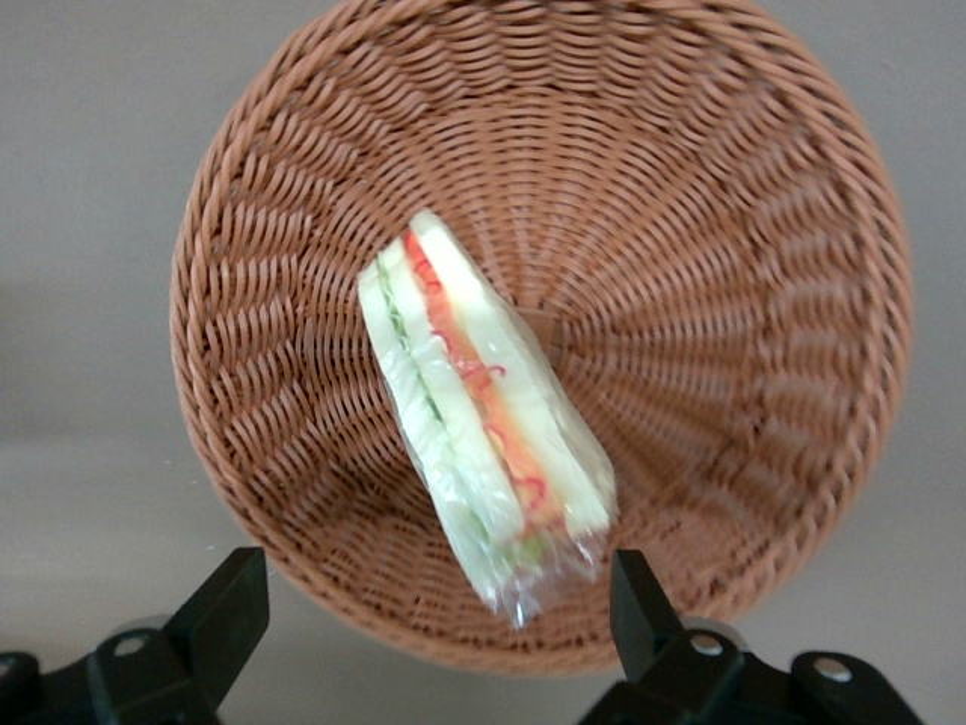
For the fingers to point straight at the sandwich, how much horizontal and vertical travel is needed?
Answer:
1 centimetre right / 3 centimetres up
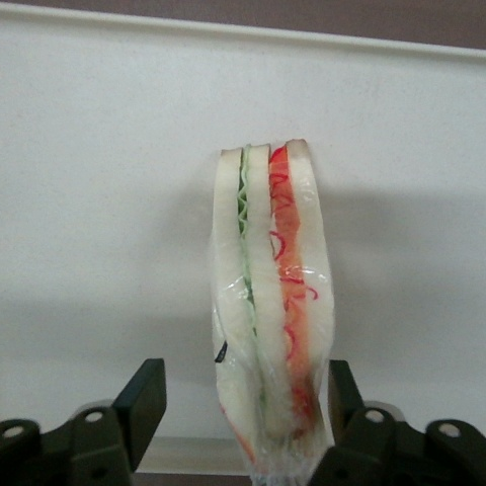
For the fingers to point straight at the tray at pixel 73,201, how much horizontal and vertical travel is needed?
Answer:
10 centimetres left / 7 centimetres up
